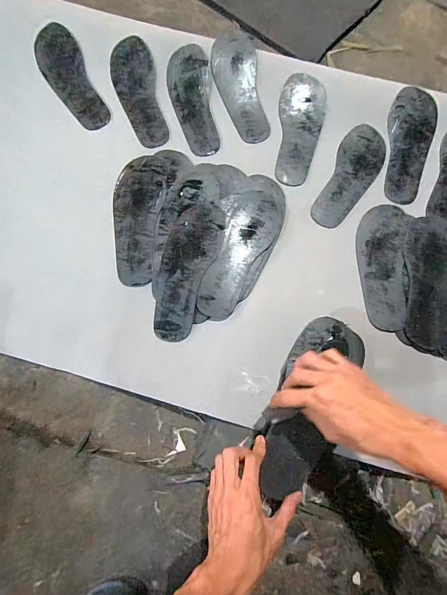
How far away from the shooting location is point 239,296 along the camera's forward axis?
1.818ft

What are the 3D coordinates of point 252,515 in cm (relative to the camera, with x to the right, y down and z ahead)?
(3.4, 25.3, 37.7)

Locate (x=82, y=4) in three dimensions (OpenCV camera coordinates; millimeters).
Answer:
(-279, -581, 647)

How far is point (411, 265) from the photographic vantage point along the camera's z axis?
22.22 inches

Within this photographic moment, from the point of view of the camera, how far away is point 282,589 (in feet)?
1.553

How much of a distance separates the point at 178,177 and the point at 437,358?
55.1 cm

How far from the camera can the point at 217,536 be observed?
15.21 inches

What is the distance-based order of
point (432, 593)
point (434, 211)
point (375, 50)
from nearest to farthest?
point (432, 593)
point (434, 211)
point (375, 50)

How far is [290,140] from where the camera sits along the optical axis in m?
0.641

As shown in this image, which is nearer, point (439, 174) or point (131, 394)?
point (131, 394)

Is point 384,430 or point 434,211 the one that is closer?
point 384,430

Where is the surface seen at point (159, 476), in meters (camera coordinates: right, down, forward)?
(-0.101, 0.282, 0.514)

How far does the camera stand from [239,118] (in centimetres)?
65.1

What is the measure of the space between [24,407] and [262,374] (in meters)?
0.390

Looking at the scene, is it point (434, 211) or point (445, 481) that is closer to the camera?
point (445, 481)

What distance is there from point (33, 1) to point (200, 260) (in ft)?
2.067

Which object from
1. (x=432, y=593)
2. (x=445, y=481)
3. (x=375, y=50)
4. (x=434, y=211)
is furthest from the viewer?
(x=375, y=50)

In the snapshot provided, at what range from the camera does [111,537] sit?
0.493 meters

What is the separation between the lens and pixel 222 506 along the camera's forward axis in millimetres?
396

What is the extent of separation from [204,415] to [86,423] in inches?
7.51

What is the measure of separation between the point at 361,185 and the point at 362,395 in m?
0.436

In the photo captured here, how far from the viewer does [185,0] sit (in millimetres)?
661

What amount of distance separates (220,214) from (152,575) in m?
0.572
